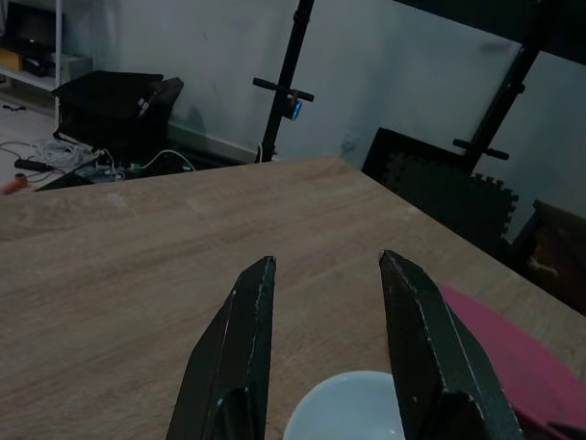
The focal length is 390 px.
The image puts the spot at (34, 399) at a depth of 10.6 in.
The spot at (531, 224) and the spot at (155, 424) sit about 39.9 in from each other.
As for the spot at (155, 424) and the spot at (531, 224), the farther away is the spot at (531, 224).
